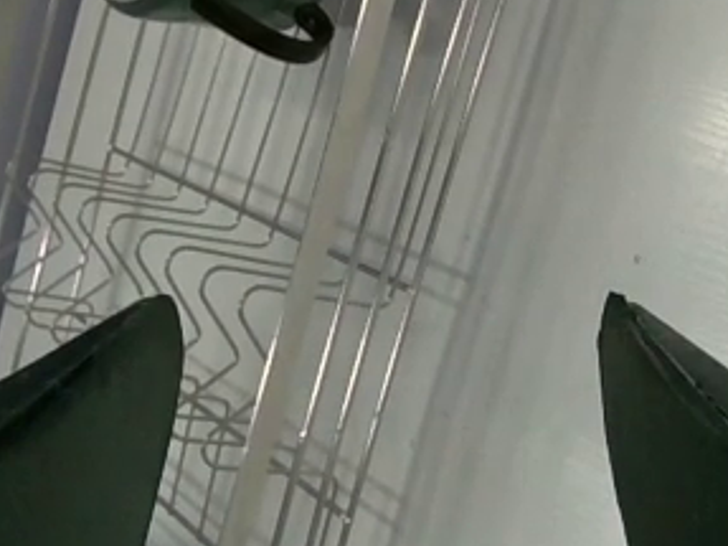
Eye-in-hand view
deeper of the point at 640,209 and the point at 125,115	point at 125,115
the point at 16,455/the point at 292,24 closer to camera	point at 16,455
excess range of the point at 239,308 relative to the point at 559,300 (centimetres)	14.5
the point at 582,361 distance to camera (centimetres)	40.7
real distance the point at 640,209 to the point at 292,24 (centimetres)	18.8
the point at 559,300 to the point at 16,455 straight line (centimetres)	34.4
